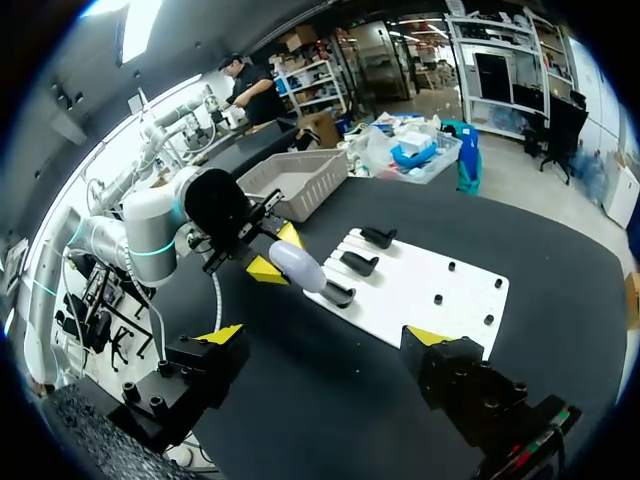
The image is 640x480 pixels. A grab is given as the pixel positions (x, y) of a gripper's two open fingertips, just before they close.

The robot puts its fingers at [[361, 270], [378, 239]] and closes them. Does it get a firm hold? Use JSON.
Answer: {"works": false, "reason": "finger_hits_object"}

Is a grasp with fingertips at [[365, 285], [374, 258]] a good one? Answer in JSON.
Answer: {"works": true}

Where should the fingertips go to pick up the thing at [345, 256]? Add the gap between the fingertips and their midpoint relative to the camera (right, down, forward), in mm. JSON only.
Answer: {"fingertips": [[349, 286], [371, 253]], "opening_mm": 69, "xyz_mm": [58, 29, 328]}

